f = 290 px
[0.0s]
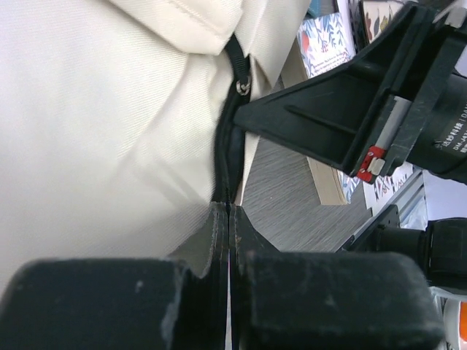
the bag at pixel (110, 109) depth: 6.1 inches
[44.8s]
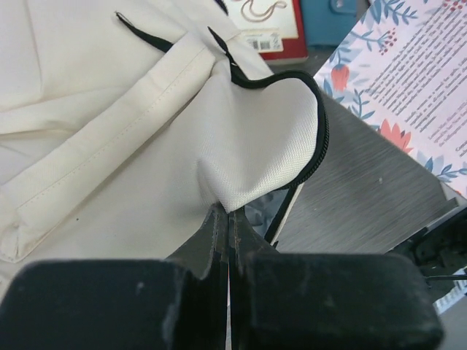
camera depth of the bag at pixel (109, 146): 8.4 inches
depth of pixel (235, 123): 6.8 inches
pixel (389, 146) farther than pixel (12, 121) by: 7.7 inches
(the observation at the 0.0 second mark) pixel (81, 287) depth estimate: 1.3 inches
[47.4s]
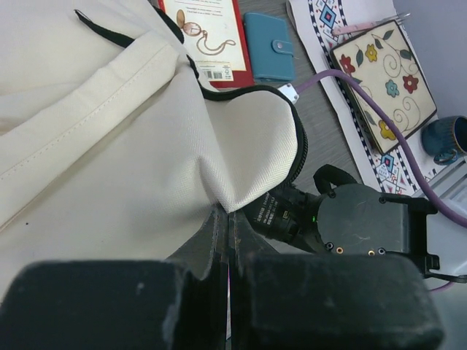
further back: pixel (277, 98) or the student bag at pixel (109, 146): the student bag at pixel (109, 146)
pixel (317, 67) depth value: 19.2 inches
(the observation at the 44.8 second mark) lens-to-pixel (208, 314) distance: 2.2 inches
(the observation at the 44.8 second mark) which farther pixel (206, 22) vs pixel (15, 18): pixel (206, 22)
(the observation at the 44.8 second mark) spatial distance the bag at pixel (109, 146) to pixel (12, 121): 3.0 inches
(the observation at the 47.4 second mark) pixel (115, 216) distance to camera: 7.4 inches
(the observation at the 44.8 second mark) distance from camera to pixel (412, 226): 16.3 inches
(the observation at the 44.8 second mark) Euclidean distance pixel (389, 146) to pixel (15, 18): 17.5 inches
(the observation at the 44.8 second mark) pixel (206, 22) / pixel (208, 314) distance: 11.2 inches
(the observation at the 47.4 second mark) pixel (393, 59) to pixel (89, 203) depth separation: 14.2 inches
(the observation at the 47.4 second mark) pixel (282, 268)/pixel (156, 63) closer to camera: pixel (282, 268)
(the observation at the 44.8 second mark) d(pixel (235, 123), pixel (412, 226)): 14.6 inches
